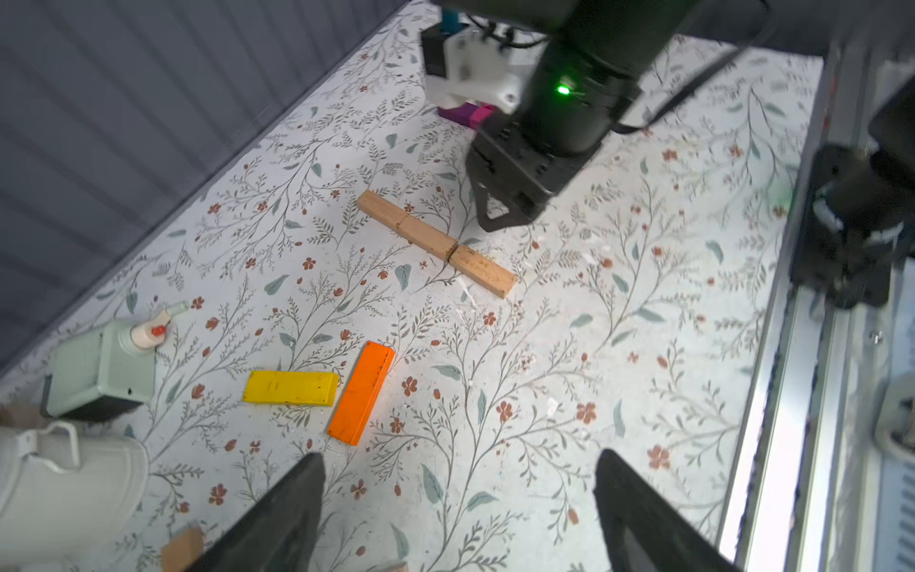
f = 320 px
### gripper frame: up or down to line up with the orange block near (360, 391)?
down

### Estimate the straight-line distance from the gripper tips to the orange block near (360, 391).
9.4 in

